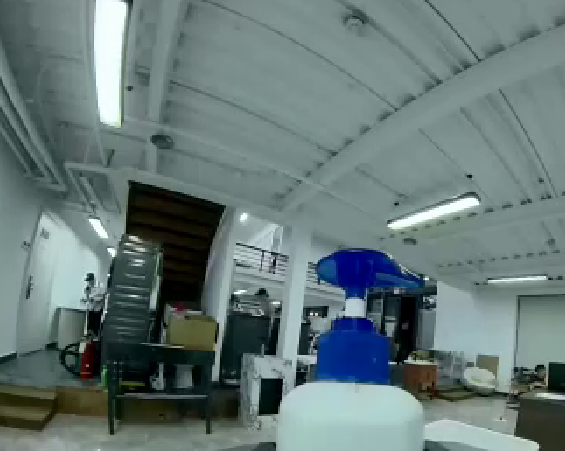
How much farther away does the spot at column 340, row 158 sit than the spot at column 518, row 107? 1.16 m.
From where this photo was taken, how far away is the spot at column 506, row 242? 3.35 m.
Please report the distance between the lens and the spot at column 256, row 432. 2.30 m.
